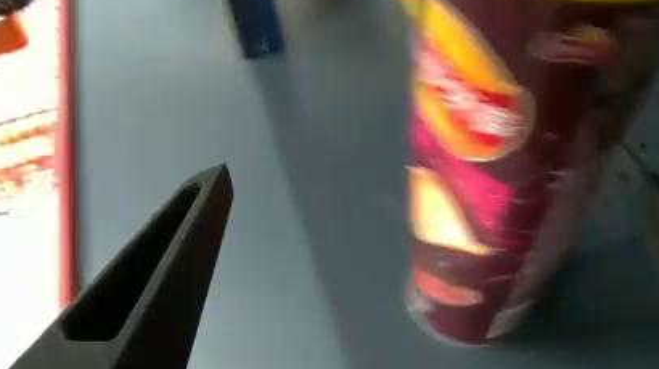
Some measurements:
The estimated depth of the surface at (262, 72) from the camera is 40.7 cm.
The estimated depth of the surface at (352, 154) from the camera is 35.2 cm.
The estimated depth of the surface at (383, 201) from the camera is 32.7 cm.
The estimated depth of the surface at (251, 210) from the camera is 33.3 cm.
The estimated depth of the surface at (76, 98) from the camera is 40.6 cm.
